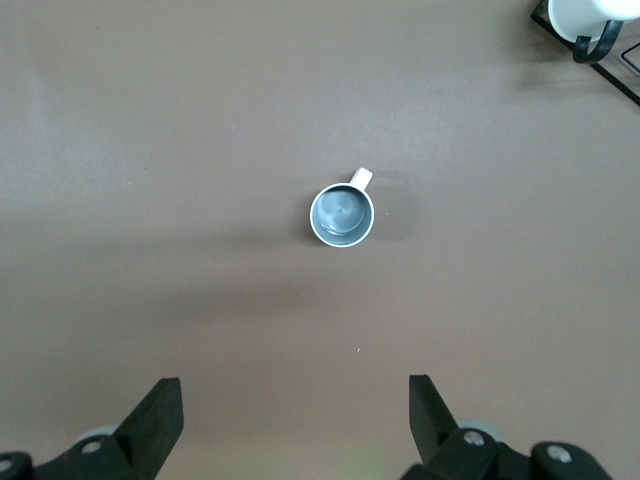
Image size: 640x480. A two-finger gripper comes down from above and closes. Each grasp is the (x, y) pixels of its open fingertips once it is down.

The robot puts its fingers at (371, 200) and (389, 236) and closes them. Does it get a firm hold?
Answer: No

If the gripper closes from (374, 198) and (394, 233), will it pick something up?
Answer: No

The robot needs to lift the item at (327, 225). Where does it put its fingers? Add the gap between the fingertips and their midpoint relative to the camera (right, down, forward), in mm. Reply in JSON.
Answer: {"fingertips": [[342, 177], [370, 232]], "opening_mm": 90, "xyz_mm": [49, -52, 561]}

